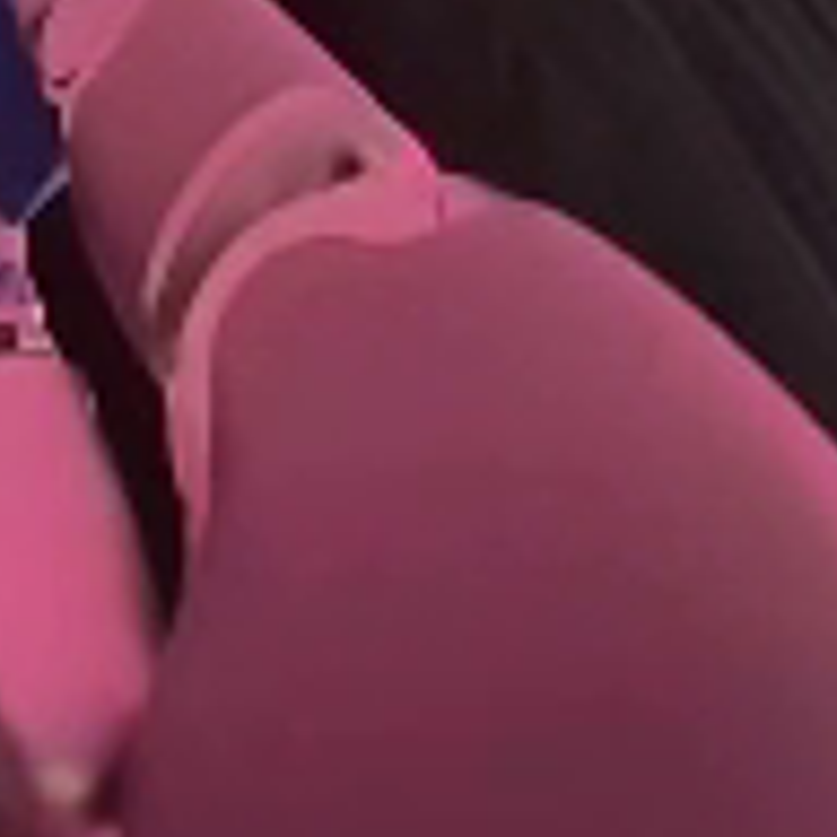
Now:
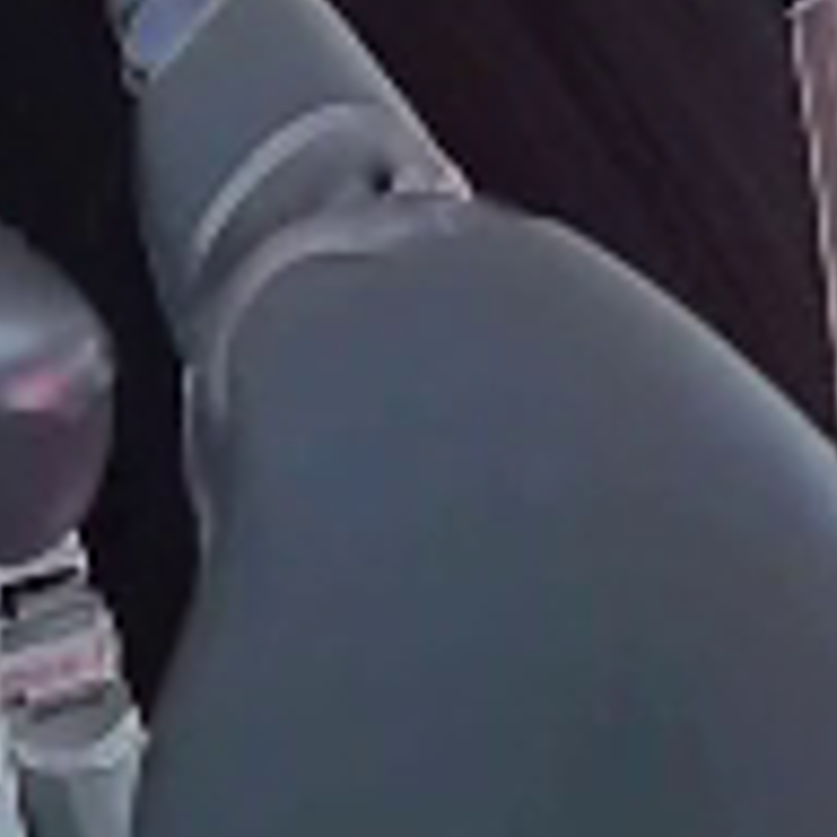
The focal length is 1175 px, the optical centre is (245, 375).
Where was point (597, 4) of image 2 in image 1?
[804, 118]
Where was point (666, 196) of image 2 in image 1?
out of view
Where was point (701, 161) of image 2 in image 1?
out of view
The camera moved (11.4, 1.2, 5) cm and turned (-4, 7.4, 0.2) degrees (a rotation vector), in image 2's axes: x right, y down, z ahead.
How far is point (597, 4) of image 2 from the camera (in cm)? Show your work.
Match in image 1: (804, 118)
Lens distortion: too large to triangulate
Estimated depth ≈ 185.9 cm
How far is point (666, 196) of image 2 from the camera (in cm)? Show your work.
Match in image 1: out of view, so can't triangulate
Estimated depth ≈ 179.0 cm
